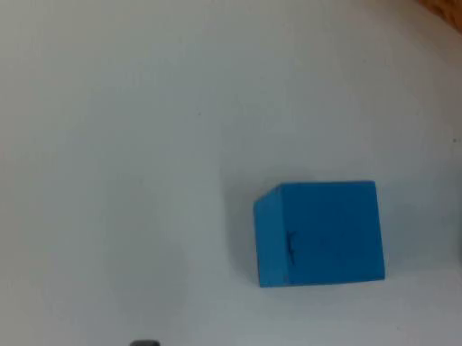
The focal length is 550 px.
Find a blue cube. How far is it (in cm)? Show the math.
Pixel: (319, 232)
Edges: (254, 237), (380, 228)
Size in the image = √((380 − 254)² + (237 − 228)²) = 126 px
Actual size ≈ 6.6 cm
Depth = focal length × actual size / size in the image = 550 × 6.6 / 126 = 28.8 cm
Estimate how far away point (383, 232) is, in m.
0.324
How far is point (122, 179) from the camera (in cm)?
30.9
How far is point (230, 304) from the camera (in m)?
0.305
